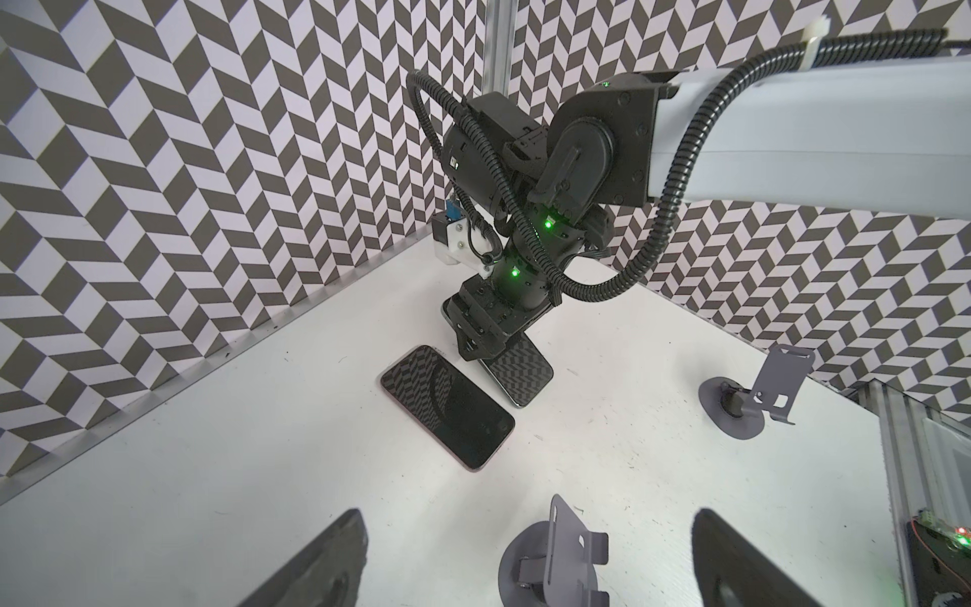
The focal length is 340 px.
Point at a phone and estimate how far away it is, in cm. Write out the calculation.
Location: (467, 420)
Edges: (401, 359), (497, 448)
Size in the image = sqrt((497 - 401)^2 + (448 - 359)^2) = 131 px
True size: about 14.5 cm
Depth = focal length * true size / size in the image = 340 * 14.5 / 131 = 37.6 cm
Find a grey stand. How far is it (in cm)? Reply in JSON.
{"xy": [551, 557], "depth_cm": 20.3}
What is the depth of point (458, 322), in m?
0.346
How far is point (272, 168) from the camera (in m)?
0.346
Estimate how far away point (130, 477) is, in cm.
28.9
